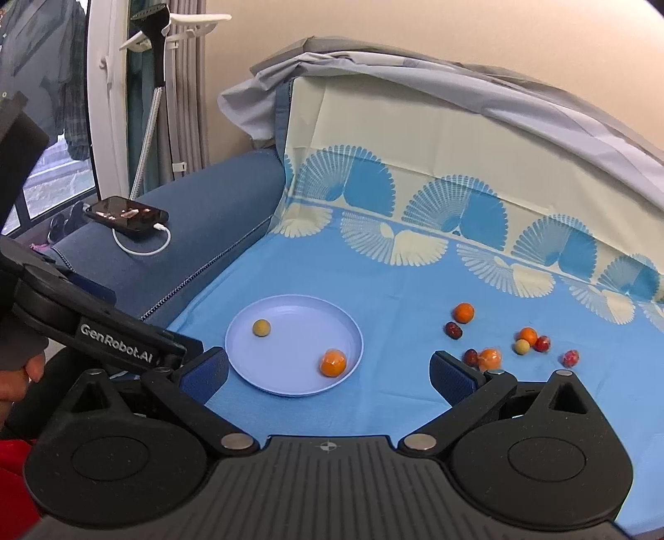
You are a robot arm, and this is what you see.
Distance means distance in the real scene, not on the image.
Q: Any idea how far pixel (252, 100) is from pixel (359, 397)?
A: 79.7 cm
Q: Let me know how far beyond pixel (223, 269) pixel (252, 100) sits along the viewing direction.
A: 15.3 cm
Q: Under 200 cm from the camera, pixel (201, 102)? Write 1 for yes and 0 for no.
A: 1
Q: Along the viewing direction, how far away is pixel (445, 160)?
A: 67.8 cm
Q: I'd like to know how much farther pixel (351, 97) is than pixel (359, 397) from where the camera is.
A: 30.2 cm
